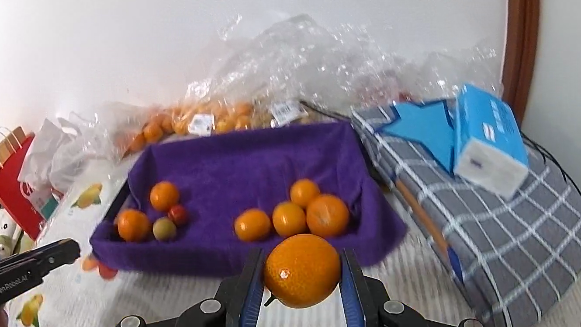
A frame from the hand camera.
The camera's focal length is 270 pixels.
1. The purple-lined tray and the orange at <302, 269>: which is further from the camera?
purple-lined tray
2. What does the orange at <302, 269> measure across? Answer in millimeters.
30
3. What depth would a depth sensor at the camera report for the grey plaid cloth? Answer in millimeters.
194
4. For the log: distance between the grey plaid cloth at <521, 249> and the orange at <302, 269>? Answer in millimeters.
237
